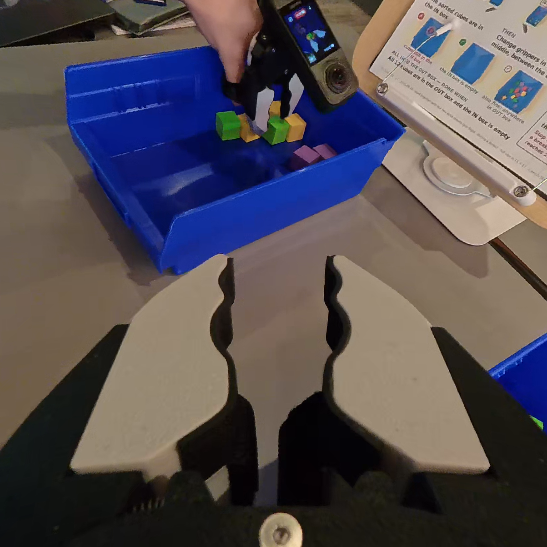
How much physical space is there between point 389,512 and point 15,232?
421 mm

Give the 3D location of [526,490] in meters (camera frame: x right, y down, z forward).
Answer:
(0.041, 0.035, 0.057)

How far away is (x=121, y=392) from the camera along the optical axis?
75 millimetres

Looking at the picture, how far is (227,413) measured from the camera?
71mm

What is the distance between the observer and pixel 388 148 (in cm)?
41.5

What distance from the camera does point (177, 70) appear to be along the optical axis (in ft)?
1.385

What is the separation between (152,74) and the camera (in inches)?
16.13

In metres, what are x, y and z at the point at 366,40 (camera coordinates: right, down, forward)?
(0.114, -0.282, 0.452)

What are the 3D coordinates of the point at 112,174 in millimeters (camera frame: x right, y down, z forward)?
(-156, -95, 363)

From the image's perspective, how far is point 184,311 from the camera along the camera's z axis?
0.324 feet

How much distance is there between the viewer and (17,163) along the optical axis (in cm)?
41.7

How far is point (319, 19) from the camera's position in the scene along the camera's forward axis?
1.096 feet

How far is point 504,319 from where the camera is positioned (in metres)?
0.412
